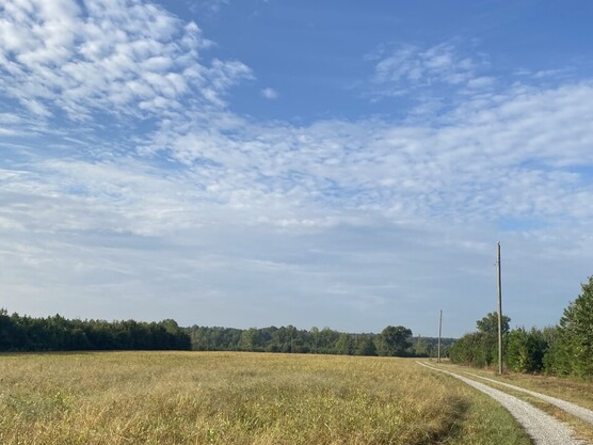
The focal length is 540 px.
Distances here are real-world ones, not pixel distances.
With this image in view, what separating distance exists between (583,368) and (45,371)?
111 feet

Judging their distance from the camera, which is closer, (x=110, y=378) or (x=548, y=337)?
(x=110, y=378)

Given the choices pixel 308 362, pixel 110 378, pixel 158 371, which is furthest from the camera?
pixel 308 362

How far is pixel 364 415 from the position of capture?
1185cm

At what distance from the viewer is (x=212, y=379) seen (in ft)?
73.9

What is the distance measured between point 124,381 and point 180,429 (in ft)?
43.2

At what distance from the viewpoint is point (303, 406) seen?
1344 centimetres

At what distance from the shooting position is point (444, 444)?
10622mm

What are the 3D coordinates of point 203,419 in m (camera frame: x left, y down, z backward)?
(1.89, 4.01, -10.82)

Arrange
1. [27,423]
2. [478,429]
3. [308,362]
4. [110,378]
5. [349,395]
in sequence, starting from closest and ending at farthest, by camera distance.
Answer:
[27,423] < [478,429] < [349,395] < [110,378] < [308,362]

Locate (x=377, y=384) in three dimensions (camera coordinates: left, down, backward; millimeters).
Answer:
(-3192, 6443, -21230)

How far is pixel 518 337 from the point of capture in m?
54.8

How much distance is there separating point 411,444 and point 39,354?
61660mm

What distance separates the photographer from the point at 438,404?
50.7ft

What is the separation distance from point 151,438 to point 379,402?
8104mm

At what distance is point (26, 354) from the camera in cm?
6156

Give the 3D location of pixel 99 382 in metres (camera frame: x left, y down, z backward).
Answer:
(7.47, 6.10, -20.35)

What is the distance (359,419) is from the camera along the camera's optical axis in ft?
36.5

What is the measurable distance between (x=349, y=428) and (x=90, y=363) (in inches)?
1244

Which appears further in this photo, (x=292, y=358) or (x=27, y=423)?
(x=292, y=358)

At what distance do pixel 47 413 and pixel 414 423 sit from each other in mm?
7948

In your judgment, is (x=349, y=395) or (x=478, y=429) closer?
(x=478, y=429)

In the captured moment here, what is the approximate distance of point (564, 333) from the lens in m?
43.8
